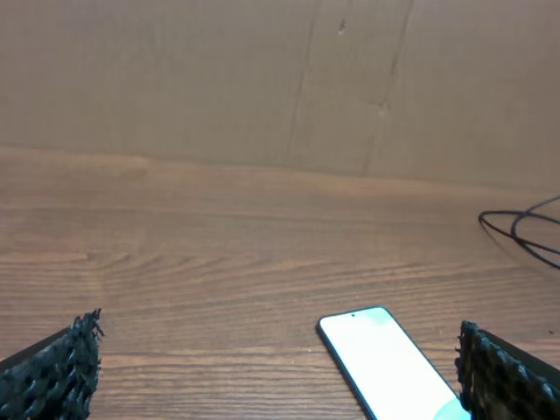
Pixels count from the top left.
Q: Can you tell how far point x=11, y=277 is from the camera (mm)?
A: Close to 332 millimetres.
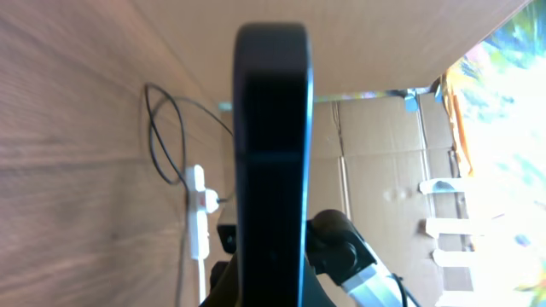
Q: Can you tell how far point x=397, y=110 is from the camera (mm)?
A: Close to 1028 millimetres.
